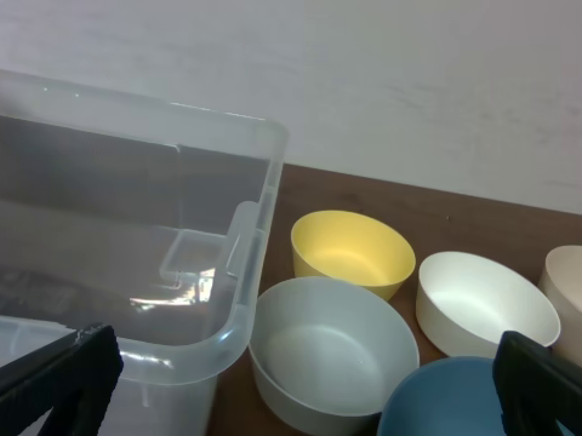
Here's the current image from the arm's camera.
sensor-to-point column 269, row 108 distance: 55.2 centimetres.
point column 461, row 338 camera depth: 30.0 centimetres.
distance from point column 461, row 338 to point column 269, row 108: 38.8 centimetres.
camera range to point column 445, row 150: 57.7 centimetres.
camera-to-point column 360, row 328 distance: 30.9 centimetres.
lens-to-point column 274, row 80 distance: 53.3 centimetres.
sensor-to-point column 378, row 189 distance: 57.5 centimetres.
